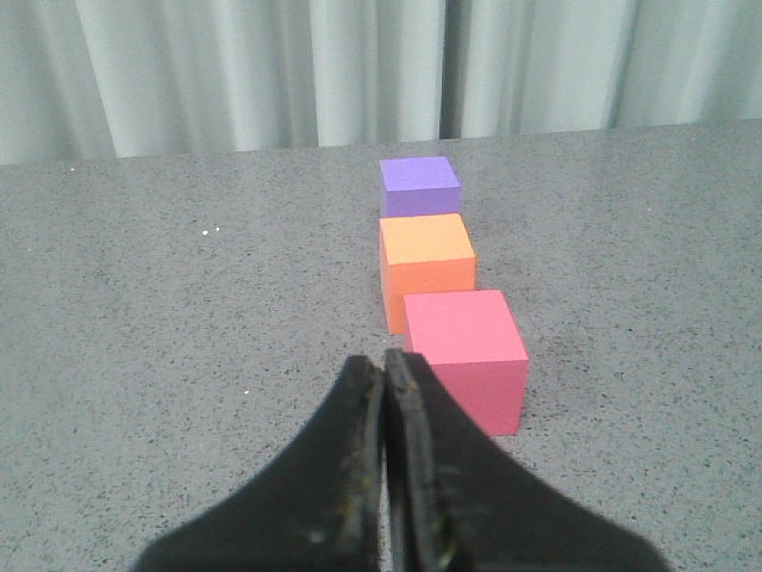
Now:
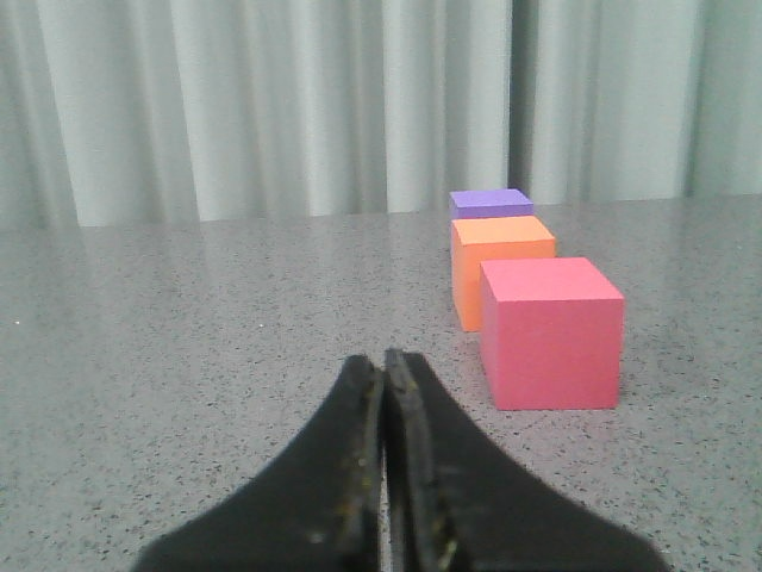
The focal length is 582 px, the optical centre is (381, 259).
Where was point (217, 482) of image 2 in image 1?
hidden
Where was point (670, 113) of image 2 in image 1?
[605, 44]
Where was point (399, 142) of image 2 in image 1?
[327, 74]
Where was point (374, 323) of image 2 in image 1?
[305, 323]
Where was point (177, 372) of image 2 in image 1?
[116, 398]
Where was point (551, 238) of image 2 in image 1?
[472, 256]
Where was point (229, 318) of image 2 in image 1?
[161, 317]
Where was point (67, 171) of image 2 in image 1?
out of view
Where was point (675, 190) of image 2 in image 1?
[602, 119]
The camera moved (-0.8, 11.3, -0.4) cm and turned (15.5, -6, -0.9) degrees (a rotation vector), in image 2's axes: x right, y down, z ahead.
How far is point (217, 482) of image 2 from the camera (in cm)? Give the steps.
Match in image 1: hidden, so can't triangulate
Estimated depth ≈ 25.5 cm
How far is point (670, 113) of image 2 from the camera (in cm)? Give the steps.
Match in image 1: (605, 44)
Lens distortion: small
Without the rotation = (605, 44) rotated by (-15.5, 6, 0.9) degrees = (664, 209)
Shift in y = 209 - 113 = 96 px
Pixels from centre = 209 - 259 = -50 px
Depth = (focal length × move down - pixels from centre × move ahead) / shift = (582 × 11.3 - (-50) × (-0.4)) / 96 = (6576.6 - 20) / 96 = 6556.6 / 96 = 68.3 cm
